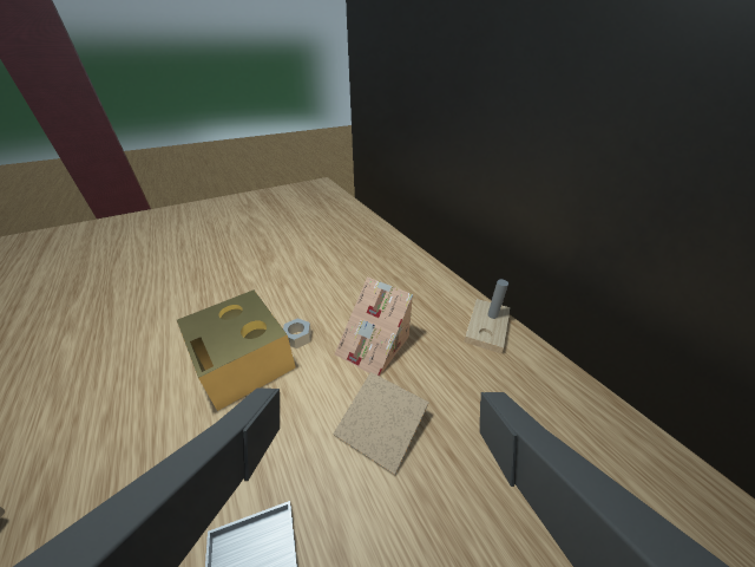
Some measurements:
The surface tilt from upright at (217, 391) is 0°.
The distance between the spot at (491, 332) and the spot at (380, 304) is 0.176 metres.
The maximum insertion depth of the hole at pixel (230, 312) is 0.008 metres.
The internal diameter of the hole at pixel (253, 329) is 0.032 metres.
